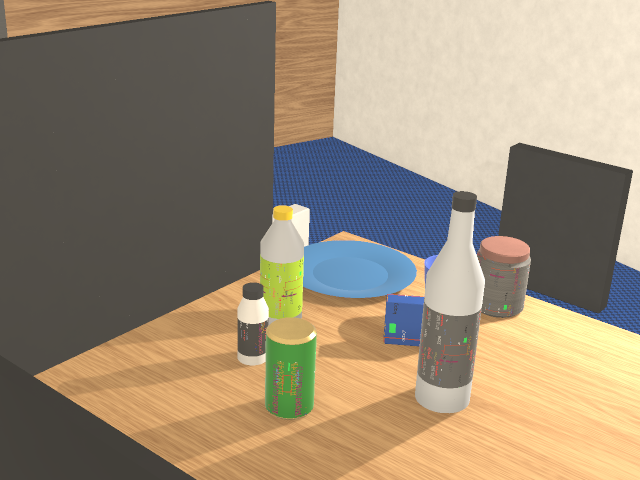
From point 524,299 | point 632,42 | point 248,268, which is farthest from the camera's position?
point 632,42

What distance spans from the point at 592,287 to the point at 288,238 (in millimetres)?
2351

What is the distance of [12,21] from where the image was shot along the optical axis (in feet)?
13.220

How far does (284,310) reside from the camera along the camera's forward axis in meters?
1.355

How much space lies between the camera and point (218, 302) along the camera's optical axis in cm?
143.4

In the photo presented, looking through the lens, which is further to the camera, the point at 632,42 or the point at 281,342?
the point at 632,42

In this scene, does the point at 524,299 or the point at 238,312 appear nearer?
the point at 238,312

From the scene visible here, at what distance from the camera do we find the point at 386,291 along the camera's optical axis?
1.463 metres

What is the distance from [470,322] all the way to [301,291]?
33.4 centimetres

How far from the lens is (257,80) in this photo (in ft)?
5.579

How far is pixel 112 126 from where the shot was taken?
57.19 inches

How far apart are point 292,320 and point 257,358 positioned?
0.147m

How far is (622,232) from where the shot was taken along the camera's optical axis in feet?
12.485

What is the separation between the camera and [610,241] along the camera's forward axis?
327.6 centimetres

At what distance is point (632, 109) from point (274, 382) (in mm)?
2953

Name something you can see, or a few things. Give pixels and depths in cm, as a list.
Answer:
- bottle [282,266]: 132.3 cm

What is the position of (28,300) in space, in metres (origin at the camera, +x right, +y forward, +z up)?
(-0.478, 1.420, -0.099)

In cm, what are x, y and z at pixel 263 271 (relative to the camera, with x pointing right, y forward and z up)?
(-8.8, 134.2, -4.9)
